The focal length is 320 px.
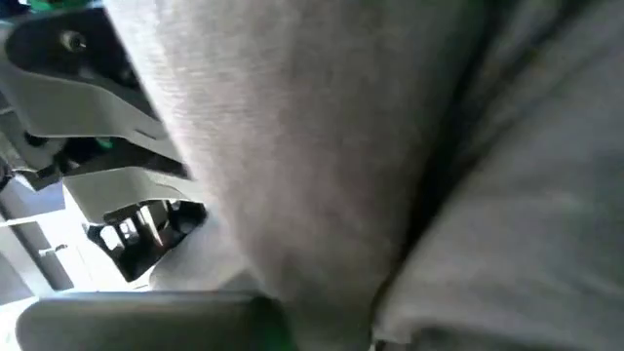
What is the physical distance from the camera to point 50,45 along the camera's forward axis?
0.282 ft

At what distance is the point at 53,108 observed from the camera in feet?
0.315

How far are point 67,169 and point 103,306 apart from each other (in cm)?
10.9

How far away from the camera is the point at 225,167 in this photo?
6.1 centimetres

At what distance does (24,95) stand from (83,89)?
0.061 feet

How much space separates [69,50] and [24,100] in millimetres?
24

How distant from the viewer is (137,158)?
116 mm

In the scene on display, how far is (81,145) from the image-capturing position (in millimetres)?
115

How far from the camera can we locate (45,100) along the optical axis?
95 millimetres

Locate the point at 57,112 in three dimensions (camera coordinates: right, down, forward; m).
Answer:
(-0.080, -0.020, 0.097)

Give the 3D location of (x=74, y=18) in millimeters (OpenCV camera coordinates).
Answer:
(-65, -43, 85)

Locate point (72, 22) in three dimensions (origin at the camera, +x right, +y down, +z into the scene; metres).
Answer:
(-0.066, -0.042, 0.085)

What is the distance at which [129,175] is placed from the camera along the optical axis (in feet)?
0.387

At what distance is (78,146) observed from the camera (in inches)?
4.51

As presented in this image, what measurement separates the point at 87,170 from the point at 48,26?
5.1cm

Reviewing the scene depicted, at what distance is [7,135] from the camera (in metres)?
0.109
